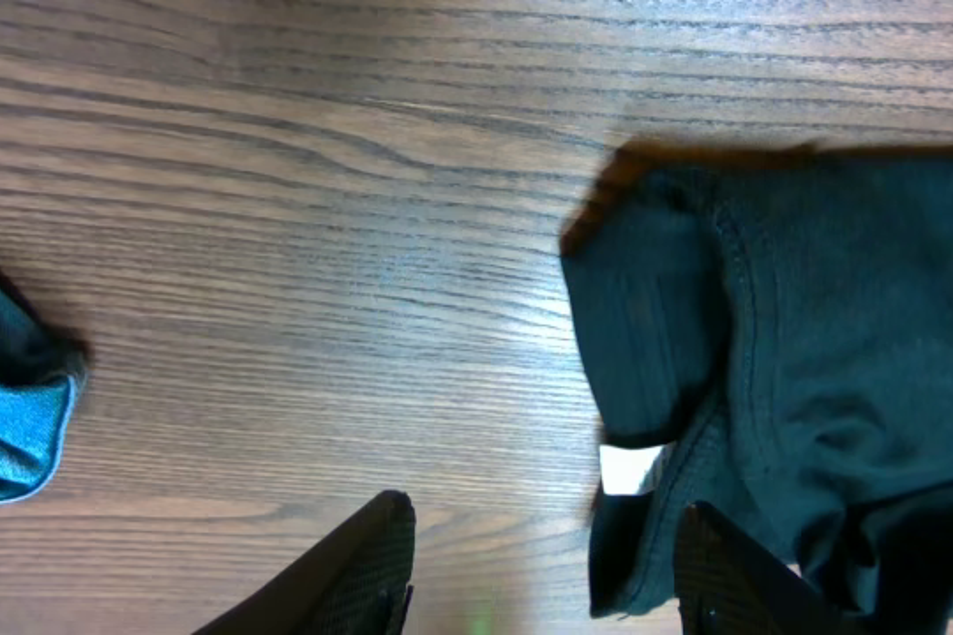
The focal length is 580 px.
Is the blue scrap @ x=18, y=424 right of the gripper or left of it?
Left
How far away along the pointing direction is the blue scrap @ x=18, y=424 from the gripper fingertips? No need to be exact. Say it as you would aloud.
Fifty-eight millimetres
